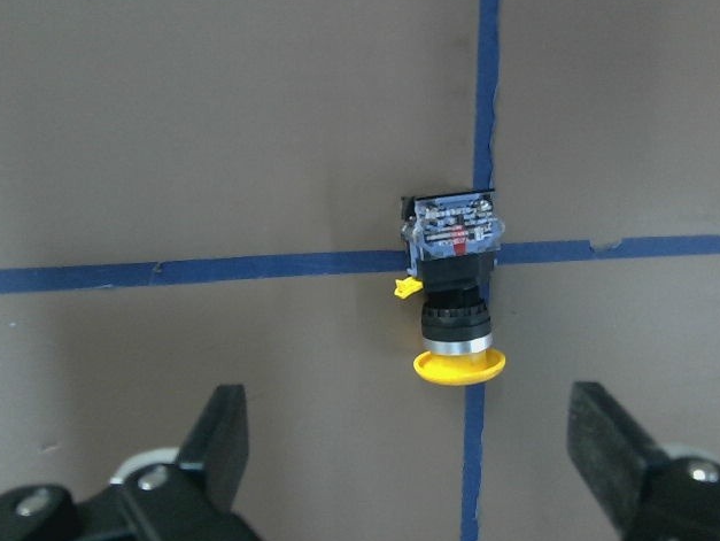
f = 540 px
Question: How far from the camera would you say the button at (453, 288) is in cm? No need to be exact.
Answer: approximately 21 cm

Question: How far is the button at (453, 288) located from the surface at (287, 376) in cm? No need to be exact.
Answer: approximately 8 cm

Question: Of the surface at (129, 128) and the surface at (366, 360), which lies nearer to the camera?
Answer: the surface at (129, 128)

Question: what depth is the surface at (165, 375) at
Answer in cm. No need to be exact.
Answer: approximately 23 cm

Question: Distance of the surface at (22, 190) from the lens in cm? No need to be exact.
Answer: approximately 21 cm

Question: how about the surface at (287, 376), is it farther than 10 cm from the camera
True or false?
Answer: true

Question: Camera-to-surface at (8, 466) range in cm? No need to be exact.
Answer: approximately 23 cm

